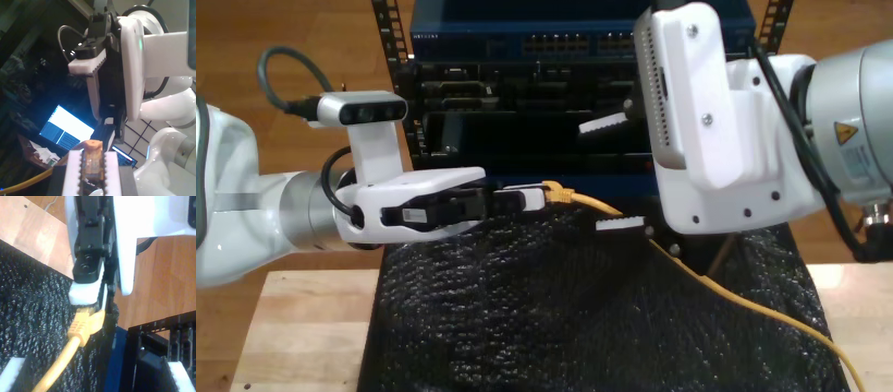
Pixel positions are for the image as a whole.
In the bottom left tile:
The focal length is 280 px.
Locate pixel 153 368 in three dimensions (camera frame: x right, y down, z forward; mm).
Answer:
(134, 180, 685)

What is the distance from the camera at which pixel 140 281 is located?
2.149m

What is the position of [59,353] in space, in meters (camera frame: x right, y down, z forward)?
(-0.071, 0.108, 0.519)

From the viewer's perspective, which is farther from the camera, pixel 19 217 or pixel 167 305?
pixel 167 305

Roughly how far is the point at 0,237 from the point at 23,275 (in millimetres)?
158

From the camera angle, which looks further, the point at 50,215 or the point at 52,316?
the point at 50,215

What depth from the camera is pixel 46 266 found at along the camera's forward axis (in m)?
0.550

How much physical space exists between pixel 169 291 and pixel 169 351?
6.008 feet

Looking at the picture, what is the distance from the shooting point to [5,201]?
2.134 ft

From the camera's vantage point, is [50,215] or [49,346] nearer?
[49,346]

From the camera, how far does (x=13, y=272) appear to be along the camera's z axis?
0.497 metres

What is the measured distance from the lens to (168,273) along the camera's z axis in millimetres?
2411

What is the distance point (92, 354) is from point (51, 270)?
183 millimetres

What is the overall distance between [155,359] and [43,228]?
42.0 centimetres

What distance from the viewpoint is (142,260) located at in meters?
2.227

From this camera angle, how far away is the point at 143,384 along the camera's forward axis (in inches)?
25.44

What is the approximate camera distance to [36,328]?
0.500 m

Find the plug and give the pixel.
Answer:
[85,321]
